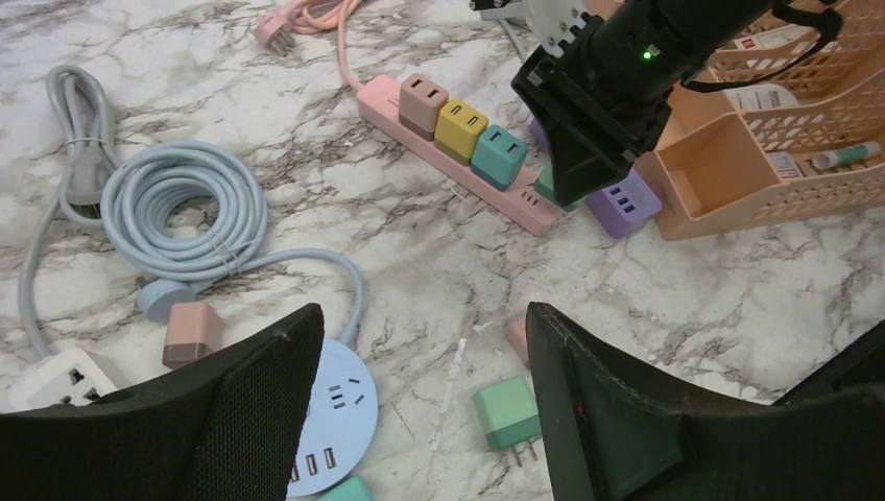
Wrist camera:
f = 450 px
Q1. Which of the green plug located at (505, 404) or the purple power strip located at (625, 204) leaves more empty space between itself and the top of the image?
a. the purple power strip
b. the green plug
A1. b

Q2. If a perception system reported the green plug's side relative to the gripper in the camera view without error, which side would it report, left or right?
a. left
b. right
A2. b

